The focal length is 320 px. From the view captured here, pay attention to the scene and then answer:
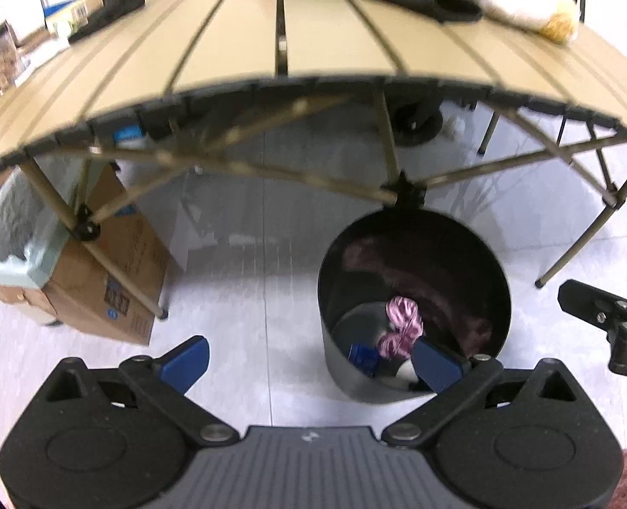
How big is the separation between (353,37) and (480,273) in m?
0.32

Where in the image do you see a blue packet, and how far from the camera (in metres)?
(362,355), 0.512 metres

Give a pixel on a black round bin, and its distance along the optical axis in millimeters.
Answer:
(417, 248), 426 millimeters

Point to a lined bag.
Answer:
[5,239]

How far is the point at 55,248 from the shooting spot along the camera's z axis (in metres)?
0.31

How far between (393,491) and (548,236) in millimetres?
878

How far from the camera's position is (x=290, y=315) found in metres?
0.60

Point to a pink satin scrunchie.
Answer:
(402, 327)

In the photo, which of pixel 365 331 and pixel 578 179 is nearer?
pixel 365 331

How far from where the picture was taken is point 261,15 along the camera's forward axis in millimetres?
195

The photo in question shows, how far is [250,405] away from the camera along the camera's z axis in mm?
512

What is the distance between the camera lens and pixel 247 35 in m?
0.17

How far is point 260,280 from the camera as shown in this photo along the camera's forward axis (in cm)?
63.6

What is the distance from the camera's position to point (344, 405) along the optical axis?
20.10 inches

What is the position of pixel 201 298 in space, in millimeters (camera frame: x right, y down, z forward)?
(-228, 90, 620)

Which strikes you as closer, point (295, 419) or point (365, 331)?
point (295, 419)

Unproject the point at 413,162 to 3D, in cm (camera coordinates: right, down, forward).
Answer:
(26.5, -24.4, 79.6)

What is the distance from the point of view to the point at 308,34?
0.546ft

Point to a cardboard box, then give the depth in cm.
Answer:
(113, 282), 45.2 cm

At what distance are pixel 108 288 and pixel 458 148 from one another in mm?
920

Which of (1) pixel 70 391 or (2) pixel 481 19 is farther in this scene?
(2) pixel 481 19

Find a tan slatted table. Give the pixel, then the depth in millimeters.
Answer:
(280, 42), 167 millimeters

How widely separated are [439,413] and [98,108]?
208mm
